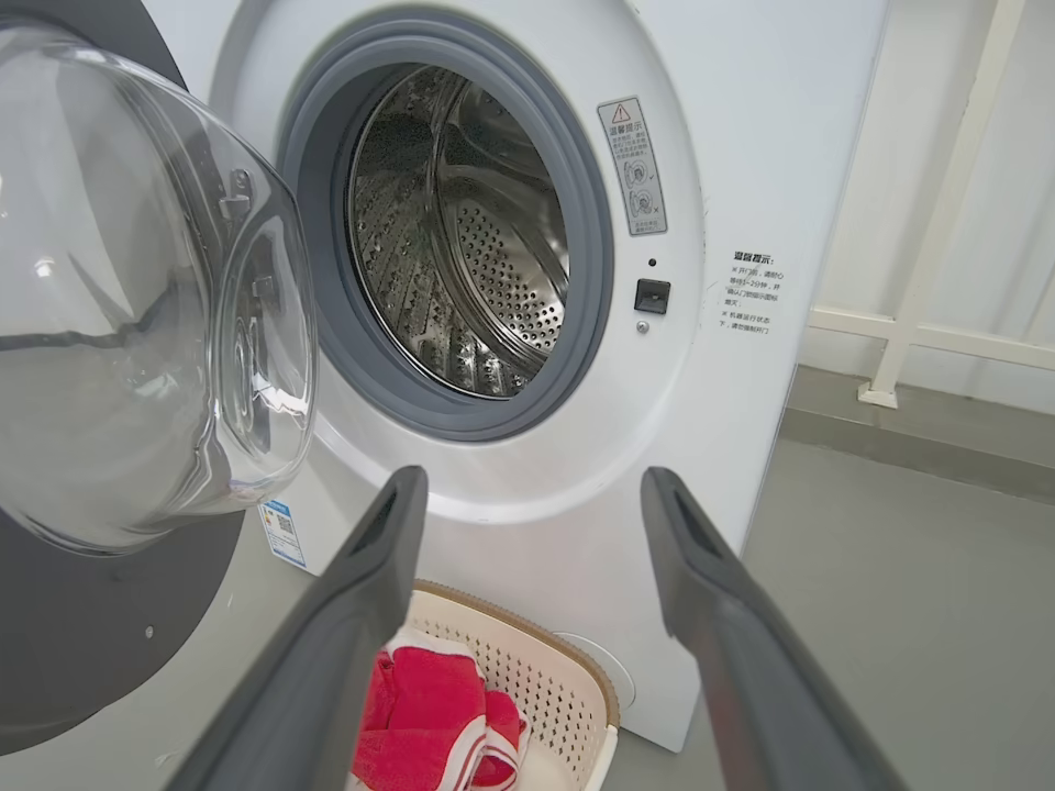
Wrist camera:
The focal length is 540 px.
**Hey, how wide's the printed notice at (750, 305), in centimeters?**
Roughly 3.2 centimeters

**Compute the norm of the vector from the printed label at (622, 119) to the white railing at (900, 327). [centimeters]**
Roughly 88.0 centimeters

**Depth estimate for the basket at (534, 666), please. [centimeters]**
Roughly 50.5 centimeters

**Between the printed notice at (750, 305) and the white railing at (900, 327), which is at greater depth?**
The white railing

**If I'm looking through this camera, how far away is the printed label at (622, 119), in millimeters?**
Roughly 327 millimeters

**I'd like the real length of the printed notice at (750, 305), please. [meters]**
Roughly 0.048 meters

